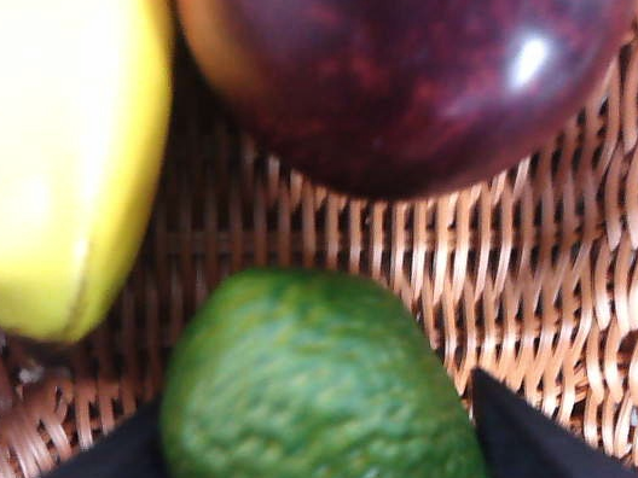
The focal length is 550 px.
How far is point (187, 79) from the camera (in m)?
0.12
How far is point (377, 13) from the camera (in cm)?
6.8
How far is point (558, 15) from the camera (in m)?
0.07
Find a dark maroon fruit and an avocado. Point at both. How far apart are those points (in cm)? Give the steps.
Dark maroon fruit: pixel (404, 70), depth ~ 7.3 cm
Avocado: pixel (320, 420), depth ~ 7.8 cm
Gap across the image ~ 4.9 cm
Depth gap = 7.8 - 7.3 = 0.5 cm
Total distance = sqrt(gap across the image**2 + depth gap**2) = sqrt(4.9**2 + 0.5**2) = 4.9 cm
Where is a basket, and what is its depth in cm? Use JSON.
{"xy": [549, 275], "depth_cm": 14.2}
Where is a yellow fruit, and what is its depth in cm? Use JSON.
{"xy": [42, 143], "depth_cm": 8.3}
